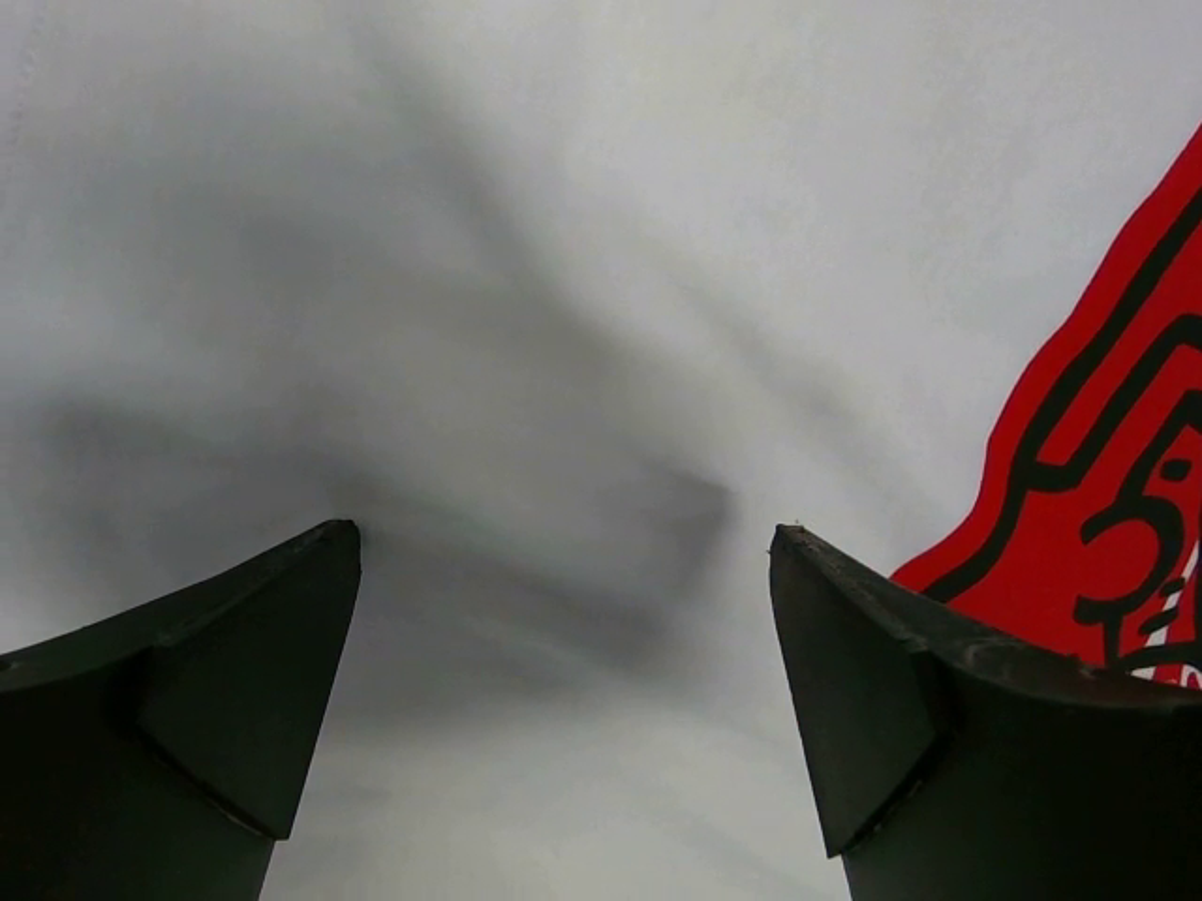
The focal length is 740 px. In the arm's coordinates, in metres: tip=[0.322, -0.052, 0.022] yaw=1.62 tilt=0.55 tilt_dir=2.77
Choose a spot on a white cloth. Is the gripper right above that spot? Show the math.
White cloth: pixel (573, 286)
Where the gripper would land: (550, 516)
Offset right in the image ≈ 0.005 m
Offset up in the image ≈ 0.049 m
Image right, in the arm's axes = (cos(yaw), sin(yaw)) = (cos(1.62), sin(1.62)) = (-0.049, 0.999)
Image up, in the arm's axes = (-sin(yaw), cos(yaw)) = (-0.999, -0.049)
Move = offset right × image right + offset up × image up = 0.005 × (-0.049, 0.999) + 0.049 × (-0.999, -0.049) = (-0.049, 0.003) m
New position = tip + move = (0.322, -0.052) + (-0.049, 0.003) = (0.273, -0.049) m
Length of the move = √((-0.049)² + 0.003²) = 0.049 m
Lined up (within 0.02 m)? 0.049 ≥ 0.02, so no
